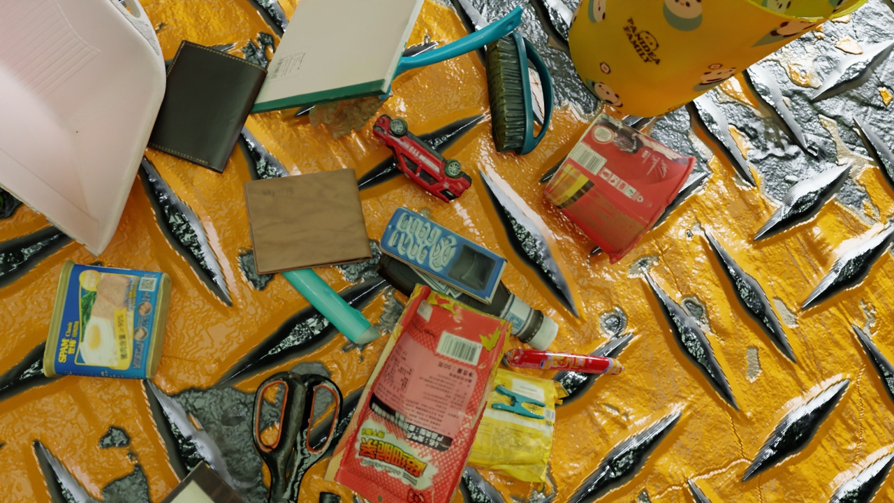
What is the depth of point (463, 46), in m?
0.644
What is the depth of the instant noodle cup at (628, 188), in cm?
68.1
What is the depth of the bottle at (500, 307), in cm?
66.2
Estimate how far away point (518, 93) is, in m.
0.691
